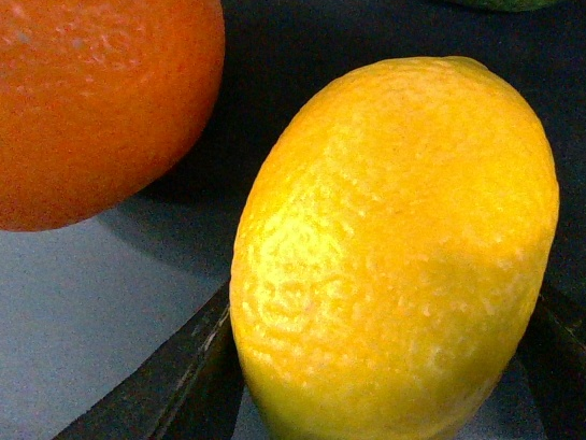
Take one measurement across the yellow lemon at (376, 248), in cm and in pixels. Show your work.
Physical span ~ 5.6 cm
Edge pixels: (233, 248), (549, 248)
Apparent span = 549 - 233 = 316 px
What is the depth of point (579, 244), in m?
0.120
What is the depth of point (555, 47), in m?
0.132
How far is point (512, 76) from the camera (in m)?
0.132
